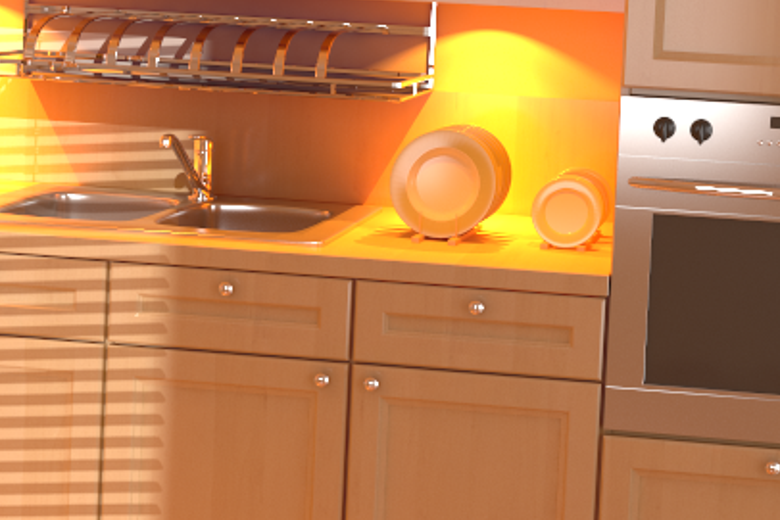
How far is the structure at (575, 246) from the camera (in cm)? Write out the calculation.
Edges: (541, 245), (599, 240)
Real size ~ 11.2 cm
Size in the image = sqrt((599 - 541)**2 + (245 - 240)**2) = 58 px
Focal length ~ 1700 px
Distance = focal length * real size / size in the image = 1700 * 11.2 / 58 = 328.3 cm
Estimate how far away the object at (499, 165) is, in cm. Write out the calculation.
Edges: (459, 125), (488, 217)
Real size ~ 18.8 cm
Size in the image = sqrt((488 - 459)**2 + (217 - 125)**2) = 96 px
Distance = focal length * real size / size in the image = 1700 * 18.8 / 96 = 332.9 cm
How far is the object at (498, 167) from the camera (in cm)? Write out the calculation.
Edges: (460, 125), (479, 223)
Real size ~ 19.0 cm
Size in the image = sqrt((479 - 460)**2 + (223 - 125)**2) = 100 px
Distance = focal length * real size / size in the image = 1700 * 19.0 / 100 = 323.0 cm
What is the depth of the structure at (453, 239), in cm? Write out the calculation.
Edges: (410, 236), (482, 235)
Real size ~ 14.0 cm
Size in the image = sqrt((482 - 410)**2 + (236 - 235)**2) = 72 px
Distance = focal length * real size / size in the image = 1700 * 14.0 / 72 = 330.6 cm
